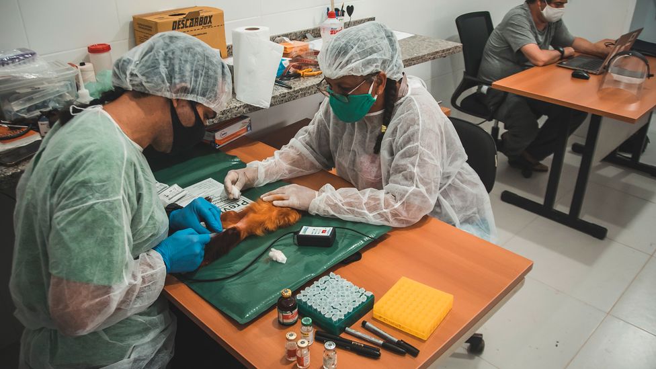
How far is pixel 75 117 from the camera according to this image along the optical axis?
1.15m

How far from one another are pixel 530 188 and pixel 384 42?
2427 mm

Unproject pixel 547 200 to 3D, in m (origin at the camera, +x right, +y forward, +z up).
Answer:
(1.50, 3.21, -0.11)

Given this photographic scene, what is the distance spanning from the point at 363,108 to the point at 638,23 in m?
5.00

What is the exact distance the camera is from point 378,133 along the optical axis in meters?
1.80

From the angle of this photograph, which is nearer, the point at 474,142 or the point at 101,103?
the point at 101,103

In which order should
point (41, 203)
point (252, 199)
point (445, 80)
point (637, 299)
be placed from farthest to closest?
point (445, 80) > point (637, 299) > point (252, 199) > point (41, 203)

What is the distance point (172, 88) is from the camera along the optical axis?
4.10ft

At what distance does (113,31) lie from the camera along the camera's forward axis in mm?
2107

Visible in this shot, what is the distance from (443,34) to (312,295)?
338 centimetres

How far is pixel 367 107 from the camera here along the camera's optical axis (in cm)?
167

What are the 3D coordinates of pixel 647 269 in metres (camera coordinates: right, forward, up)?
(1.87, 2.75, -0.50)

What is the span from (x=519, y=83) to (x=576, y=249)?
1.11m

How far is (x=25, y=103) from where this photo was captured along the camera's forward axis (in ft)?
5.81

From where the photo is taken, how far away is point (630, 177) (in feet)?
12.1

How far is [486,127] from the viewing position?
15.2 ft

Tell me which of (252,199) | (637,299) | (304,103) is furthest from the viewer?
(304,103)

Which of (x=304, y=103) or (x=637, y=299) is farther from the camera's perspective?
(x=304, y=103)

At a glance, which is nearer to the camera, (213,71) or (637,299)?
(213,71)

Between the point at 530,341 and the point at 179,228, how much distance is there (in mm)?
1769

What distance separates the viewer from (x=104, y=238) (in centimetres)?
106

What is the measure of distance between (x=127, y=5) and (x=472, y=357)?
7.44 ft

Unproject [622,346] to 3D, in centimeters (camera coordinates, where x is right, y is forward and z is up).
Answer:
(141, 225, -78)
